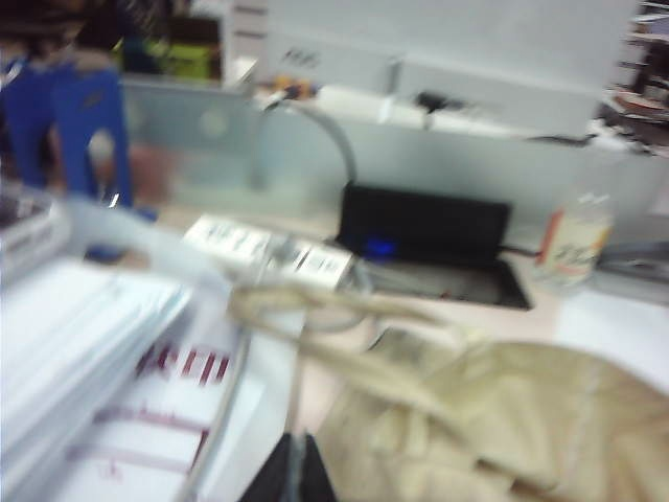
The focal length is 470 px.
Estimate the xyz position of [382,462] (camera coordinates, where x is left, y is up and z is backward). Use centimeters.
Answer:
(-2.8, -15.5, -35.1)

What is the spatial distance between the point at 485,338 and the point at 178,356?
25.4 cm

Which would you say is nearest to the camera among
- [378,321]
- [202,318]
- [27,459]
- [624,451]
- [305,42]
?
[27,459]

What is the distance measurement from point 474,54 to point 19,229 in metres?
0.631

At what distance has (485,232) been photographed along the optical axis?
64.7 centimetres

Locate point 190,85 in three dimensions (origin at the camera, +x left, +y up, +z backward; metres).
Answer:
(0.191, 0.209, -0.596)

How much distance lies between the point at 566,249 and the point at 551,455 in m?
0.304

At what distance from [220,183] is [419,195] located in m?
0.279

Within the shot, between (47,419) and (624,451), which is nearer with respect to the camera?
(47,419)

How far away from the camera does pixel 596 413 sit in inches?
14.47

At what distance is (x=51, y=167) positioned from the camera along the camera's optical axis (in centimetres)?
51.6

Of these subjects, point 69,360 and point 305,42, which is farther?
point 305,42

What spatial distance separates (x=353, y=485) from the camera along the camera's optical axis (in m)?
0.354

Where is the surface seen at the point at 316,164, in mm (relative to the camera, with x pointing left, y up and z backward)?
(37, 120, -649)

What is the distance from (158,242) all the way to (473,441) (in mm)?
367

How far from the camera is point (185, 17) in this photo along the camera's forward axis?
774 millimetres

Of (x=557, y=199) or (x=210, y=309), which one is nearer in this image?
(x=210, y=309)

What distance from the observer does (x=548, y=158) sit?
636 millimetres

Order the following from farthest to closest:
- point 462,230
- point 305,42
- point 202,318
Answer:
point 305,42, point 462,230, point 202,318

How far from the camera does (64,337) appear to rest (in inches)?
13.72

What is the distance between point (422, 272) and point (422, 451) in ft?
1.003

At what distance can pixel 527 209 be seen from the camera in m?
0.683

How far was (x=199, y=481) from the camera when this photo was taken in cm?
32.7
